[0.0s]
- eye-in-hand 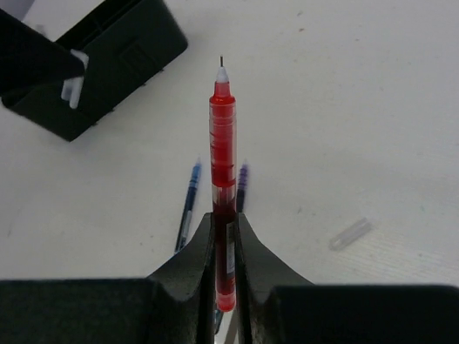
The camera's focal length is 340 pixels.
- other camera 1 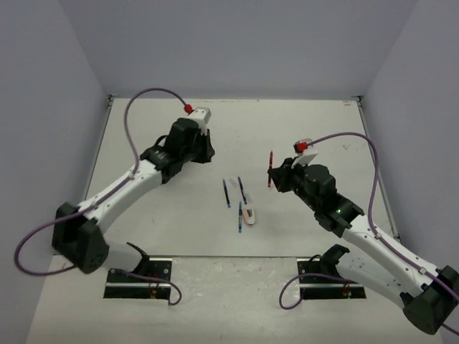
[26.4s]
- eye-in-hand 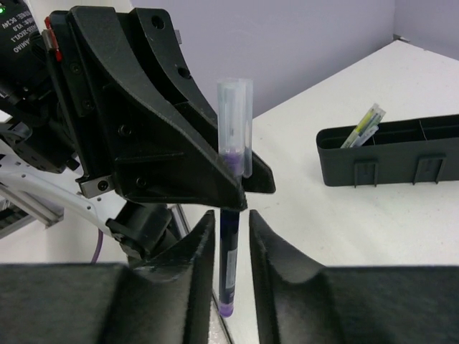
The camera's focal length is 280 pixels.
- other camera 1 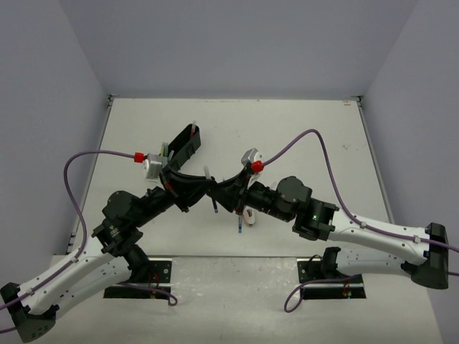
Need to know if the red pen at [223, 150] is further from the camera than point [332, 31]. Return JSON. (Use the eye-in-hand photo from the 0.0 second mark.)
{"result": false}
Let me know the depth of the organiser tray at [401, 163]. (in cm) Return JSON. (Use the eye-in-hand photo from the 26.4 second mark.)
{"result_cm": 44.1}
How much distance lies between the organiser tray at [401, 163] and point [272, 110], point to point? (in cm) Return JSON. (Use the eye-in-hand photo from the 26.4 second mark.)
{"result_cm": 35.5}
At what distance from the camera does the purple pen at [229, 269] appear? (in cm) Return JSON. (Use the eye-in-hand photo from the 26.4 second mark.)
{"result_cm": 14.7}
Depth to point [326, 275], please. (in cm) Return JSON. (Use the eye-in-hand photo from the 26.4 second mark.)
{"result_cm": 4.0}
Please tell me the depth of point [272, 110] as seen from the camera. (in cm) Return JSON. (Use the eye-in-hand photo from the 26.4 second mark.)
{"result_cm": 71.7}
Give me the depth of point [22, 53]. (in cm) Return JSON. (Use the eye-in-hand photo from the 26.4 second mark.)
{"result_cm": 18.7}
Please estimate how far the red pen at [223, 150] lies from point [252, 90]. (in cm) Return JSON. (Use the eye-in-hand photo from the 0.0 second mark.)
{"result_cm": 31.4}
